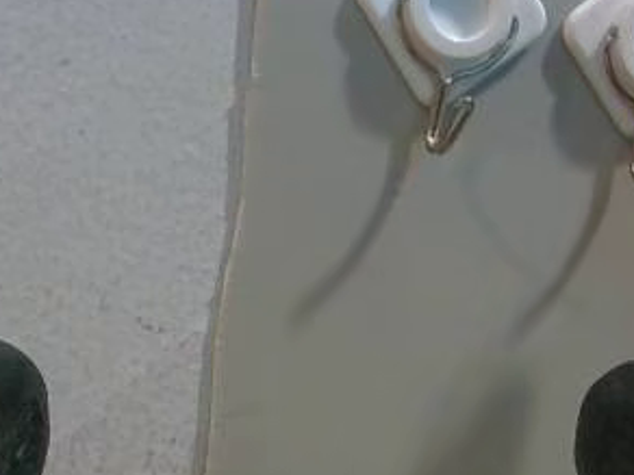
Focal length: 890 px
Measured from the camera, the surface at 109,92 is 23.5 cm away.
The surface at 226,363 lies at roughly 25.0 cm from the camera.
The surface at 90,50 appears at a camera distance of 23.3 cm.
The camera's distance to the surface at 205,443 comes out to 25.2 cm.
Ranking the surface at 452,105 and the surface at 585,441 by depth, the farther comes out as the surface at 452,105.
